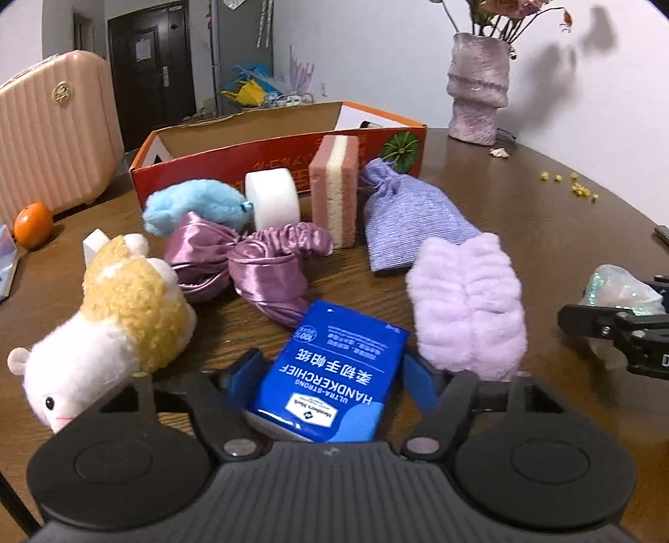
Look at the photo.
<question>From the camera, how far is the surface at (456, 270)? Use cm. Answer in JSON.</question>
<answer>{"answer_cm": 15.0}</answer>
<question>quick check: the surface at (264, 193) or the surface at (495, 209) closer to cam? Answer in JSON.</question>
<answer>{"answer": "surface at (264, 193)"}</answer>
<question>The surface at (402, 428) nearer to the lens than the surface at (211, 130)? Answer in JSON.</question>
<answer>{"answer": true}</answer>
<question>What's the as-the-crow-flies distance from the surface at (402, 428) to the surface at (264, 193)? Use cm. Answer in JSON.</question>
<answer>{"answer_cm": 17.6}</answer>
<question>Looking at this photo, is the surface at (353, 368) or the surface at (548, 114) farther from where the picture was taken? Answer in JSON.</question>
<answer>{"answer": "surface at (548, 114)"}</answer>
